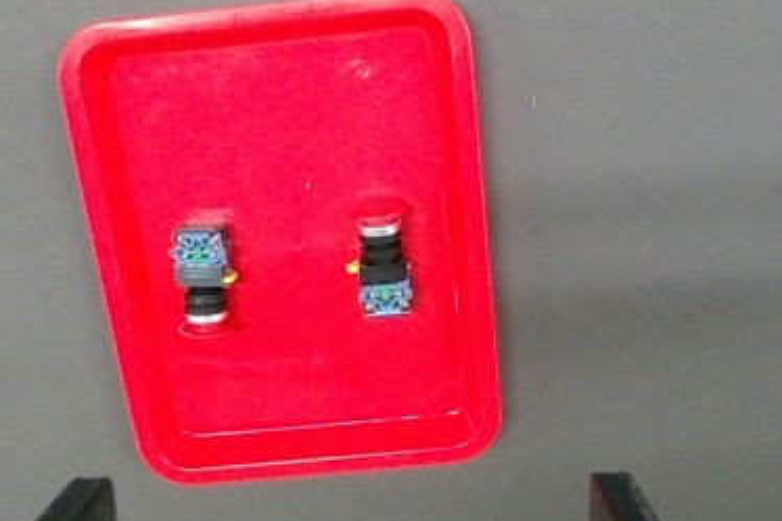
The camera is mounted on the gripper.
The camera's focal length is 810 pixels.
<question>Tell me the width of the red tray at column 272, row 120 in the real world. In centimetres, please. No need to be exact. Digits only.</question>
<answer>27</answer>
